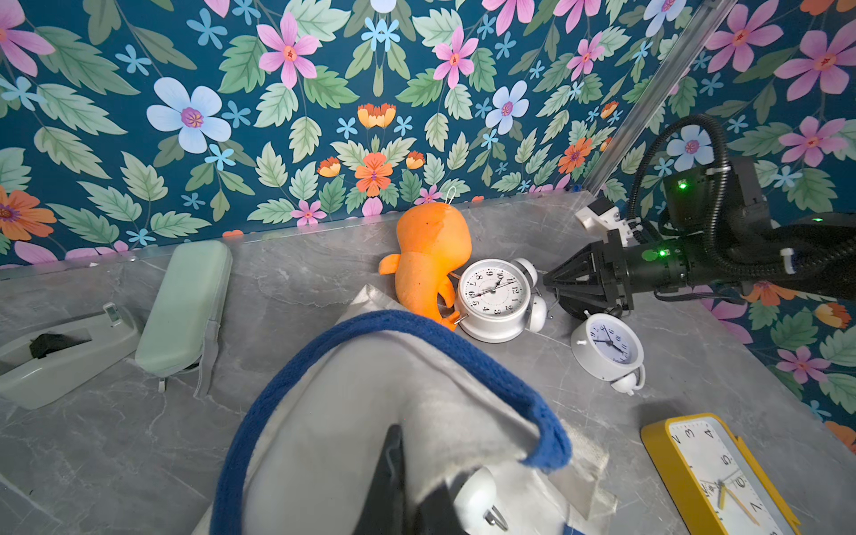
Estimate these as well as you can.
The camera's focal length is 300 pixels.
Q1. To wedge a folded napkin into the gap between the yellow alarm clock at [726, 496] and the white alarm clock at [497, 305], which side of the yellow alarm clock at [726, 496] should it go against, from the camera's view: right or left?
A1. left

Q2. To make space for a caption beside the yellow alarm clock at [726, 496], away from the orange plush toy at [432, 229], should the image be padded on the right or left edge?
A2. right

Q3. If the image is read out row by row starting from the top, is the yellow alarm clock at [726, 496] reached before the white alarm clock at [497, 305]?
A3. no

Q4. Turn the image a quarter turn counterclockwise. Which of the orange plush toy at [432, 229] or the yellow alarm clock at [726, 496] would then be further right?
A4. the yellow alarm clock

